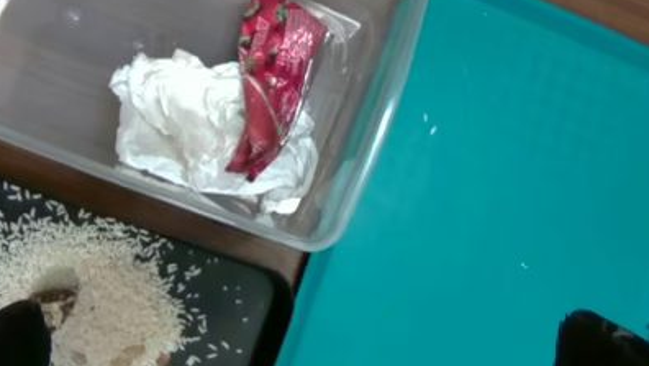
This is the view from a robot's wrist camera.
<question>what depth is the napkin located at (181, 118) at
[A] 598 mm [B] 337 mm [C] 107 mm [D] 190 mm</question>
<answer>B</answer>
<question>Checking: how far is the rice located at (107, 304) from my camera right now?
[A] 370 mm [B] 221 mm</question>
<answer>A</answer>
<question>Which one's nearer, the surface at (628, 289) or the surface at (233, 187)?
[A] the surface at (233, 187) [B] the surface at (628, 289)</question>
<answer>A</answer>
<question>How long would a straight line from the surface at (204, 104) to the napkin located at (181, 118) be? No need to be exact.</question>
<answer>18 mm</answer>
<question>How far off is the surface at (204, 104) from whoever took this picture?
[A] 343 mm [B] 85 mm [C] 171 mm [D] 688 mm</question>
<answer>A</answer>
